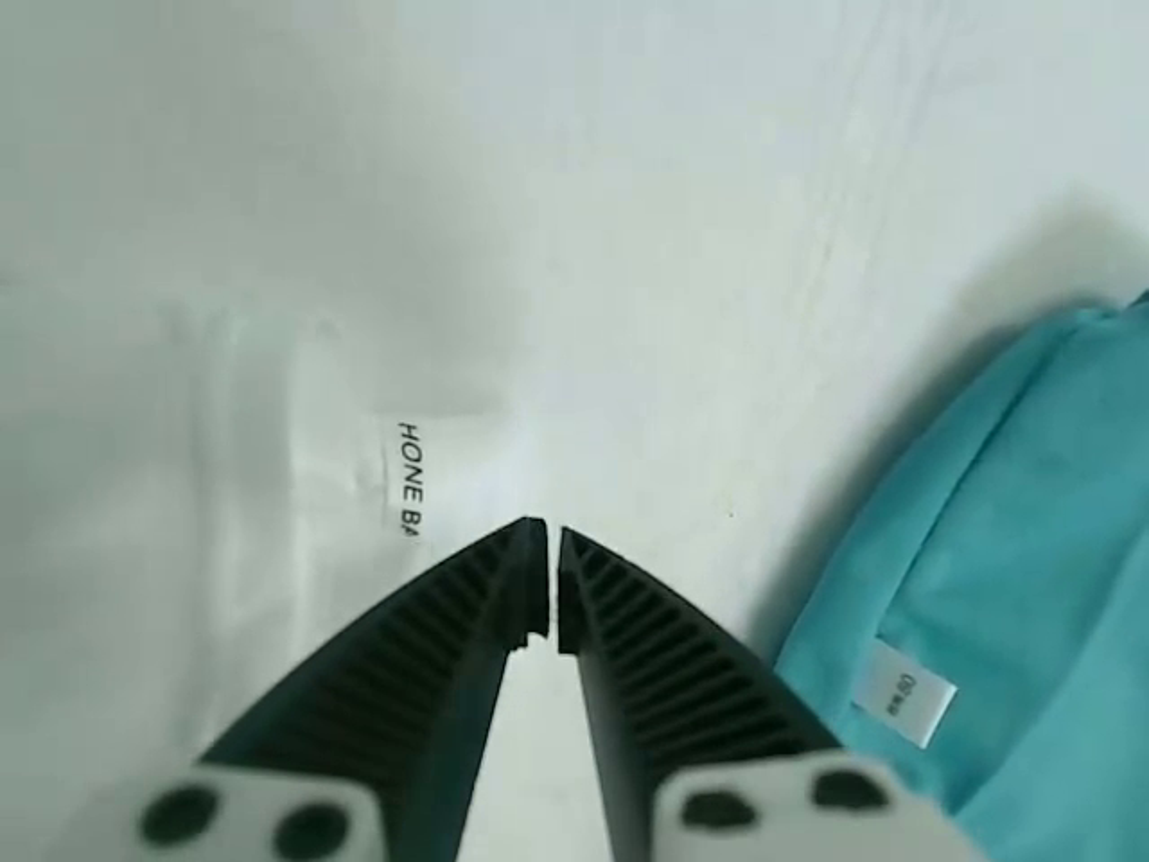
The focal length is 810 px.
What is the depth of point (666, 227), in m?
0.148
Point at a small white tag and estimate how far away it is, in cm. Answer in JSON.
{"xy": [903, 690], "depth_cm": 14.9}
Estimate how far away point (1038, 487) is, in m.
0.142
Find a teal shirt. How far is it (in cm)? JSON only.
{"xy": [1008, 595], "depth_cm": 14.6}
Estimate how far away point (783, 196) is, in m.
0.147
